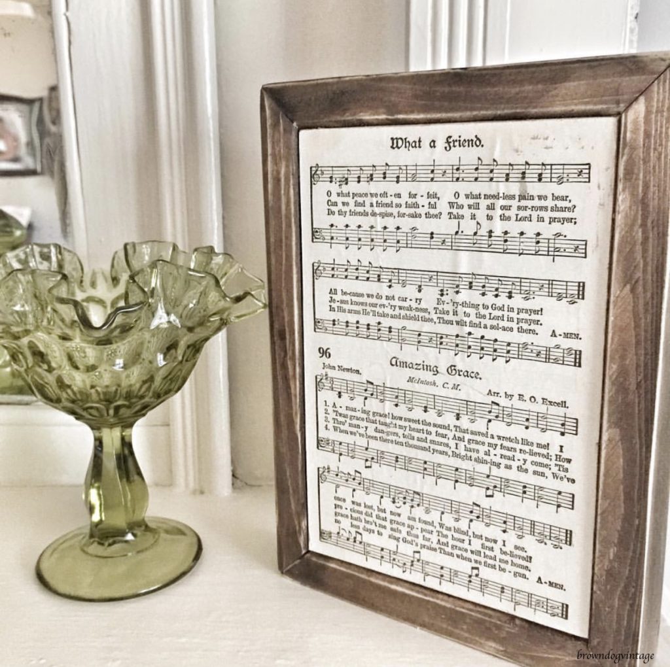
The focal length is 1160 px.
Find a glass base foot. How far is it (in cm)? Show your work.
Position in the image: (119, 562)
Opposite edges: (37, 576), (201, 549)
Size in the image = sqrt((201 - 37)**2 + (576 - 549)**2) = 166 px
Actual size ~ 8.1 cm
Depth = focal length * actual size / size in the image = 1160 * 8.1 / 166 = 56.6 cm
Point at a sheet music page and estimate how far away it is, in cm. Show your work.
Position in the image: (460, 355)
Opposite edges: (448, 126), (472, 600)
Size in the image = sqrt((472 - 448)**2 + (600 - 126)**2) = 475 px
Actual size ~ 19.8 cm
Depth = focal length * actual size / size in the image = 1160 * 19.8 / 475 = 48.4 cm
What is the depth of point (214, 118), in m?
0.612
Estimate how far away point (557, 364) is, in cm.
46.4
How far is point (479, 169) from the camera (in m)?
0.465
